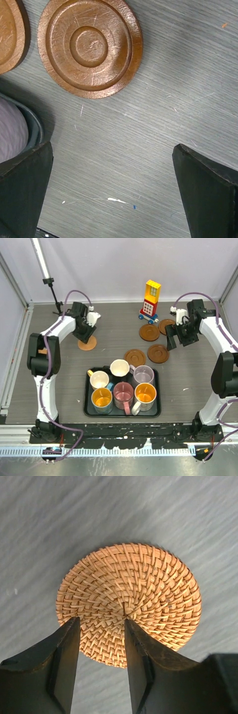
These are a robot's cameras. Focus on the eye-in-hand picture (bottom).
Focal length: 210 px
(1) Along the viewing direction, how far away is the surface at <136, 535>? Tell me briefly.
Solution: 13.0 centimetres from the camera.
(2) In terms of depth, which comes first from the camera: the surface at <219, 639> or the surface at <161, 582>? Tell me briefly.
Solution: The surface at <161, 582>.
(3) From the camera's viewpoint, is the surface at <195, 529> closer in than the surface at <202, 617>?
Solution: Yes.
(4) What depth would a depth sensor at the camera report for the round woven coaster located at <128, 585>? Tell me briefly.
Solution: 13.9 centimetres or so.
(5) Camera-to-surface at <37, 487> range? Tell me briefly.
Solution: That's 11.9 centimetres.
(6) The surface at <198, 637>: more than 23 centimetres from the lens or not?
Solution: No.
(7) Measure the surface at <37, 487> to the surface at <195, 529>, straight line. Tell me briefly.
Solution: 9.4 centimetres
